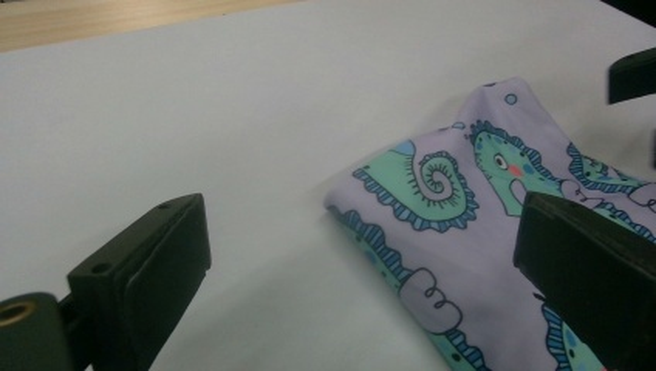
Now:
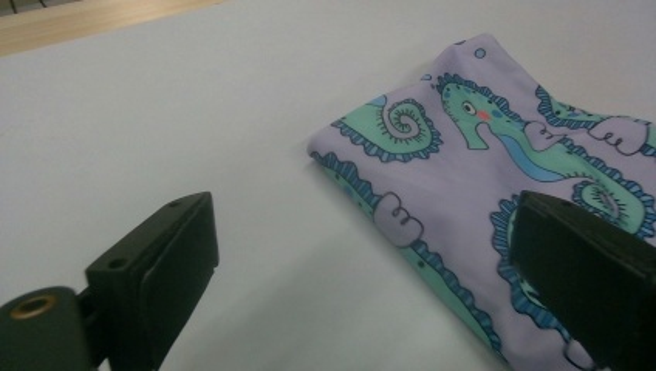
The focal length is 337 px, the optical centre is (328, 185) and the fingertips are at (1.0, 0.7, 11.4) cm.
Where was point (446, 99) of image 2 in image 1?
[478, 151]
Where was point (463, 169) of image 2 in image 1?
[504, 241]
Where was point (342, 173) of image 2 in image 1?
[365, 237]
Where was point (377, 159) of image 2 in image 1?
[409, 226]
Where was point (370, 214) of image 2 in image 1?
[396, 288]
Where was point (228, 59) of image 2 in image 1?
[233, 78]
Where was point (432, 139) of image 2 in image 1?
[467, 202]
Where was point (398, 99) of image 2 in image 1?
[429, 151]
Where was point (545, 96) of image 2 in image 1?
[576, 155]
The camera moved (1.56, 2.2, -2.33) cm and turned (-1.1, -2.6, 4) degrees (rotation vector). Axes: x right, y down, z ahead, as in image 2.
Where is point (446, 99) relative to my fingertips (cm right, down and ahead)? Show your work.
Same point in image 1: (478, 151)
Lens distortion: small
With the camera's turn undone = (478, 151) rotated by (1.1, 2.6, -4) degrees = (494, 132)
Shift in x = 494 - 446 = 48 px
Pixels from centre = 494 - 328 = 166 px
Depth = (focal length * move right - pixels from centre * move ahead) / shift = (337 * 1.56 - 166 * (-2.33)) / 48 = (525.72 - (-386.78)) / 48 = 912.5 / 48 = 19.0 cm
Right of the camera = (x - centre x) * depth / focal length = (446 - 328) * 19.0 / 337 = 6.7 cm
Down from the camera = (y - centre y) * depth / focal length = (99 - 185) * 19.0 / 337 = -4.8 cm
Offset = (right, down, depth) - fingertips = (6.7, -4.8, 19.0) - (1.0, 0.7, 11.4) = (5.7, -5.5, 7.6) cm
Between the fingers? no
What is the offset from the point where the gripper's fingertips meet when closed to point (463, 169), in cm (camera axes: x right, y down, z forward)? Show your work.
Same point in image 1: (504, 241)
Lens distortion: small
With the camera's turn undone = (504, 241) rotated by (1.1, 2.6, -4) degrees = (527, 222)
Shift in x = 527 - 463 = 64 px
Pixels from centre = 527 - 328 = 199 px
Depth = (focal length * move right - pixels from centre * move ahead) / shift = (337 * 1.56 - 199 * (-2.33)) / 64 = (525.72 - (-463.67)) / 64 = 989.39 / 64 = 15.5 cm
Right of the camera = (x - centre x) * depth / focal length = (463 - 328) * 15.5 / 337 = 6.2 cm
Down from the camera = (y - centre y) * depth / focal length = (169 - 185) * 15.5 / 337 = -0.7 cm
Offset = (right, down, depth) - fingertips = (6.2, -0.7, 15.5) - (1.0, 0.7, 11.4) = (5.2, -1.4, 4.1) cm
Between the fingers? no
